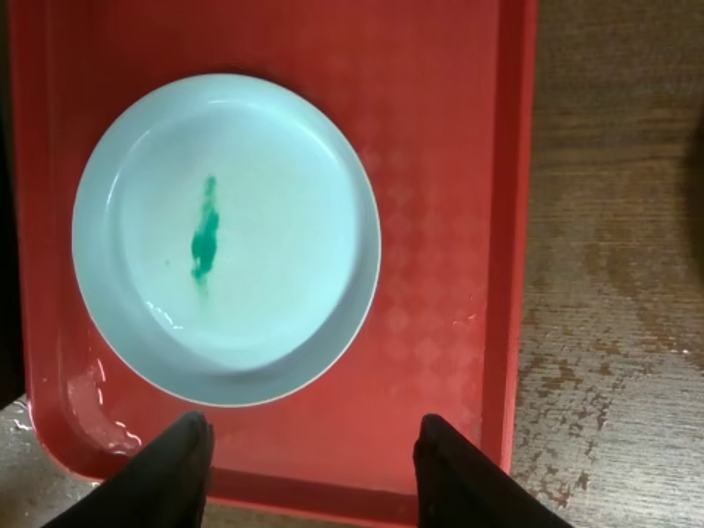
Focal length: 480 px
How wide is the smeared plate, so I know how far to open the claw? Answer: Around 7.4 inches across.
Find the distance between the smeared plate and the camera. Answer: Around 11.3 inches.
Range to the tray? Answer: About 10.0 inches from the camera.
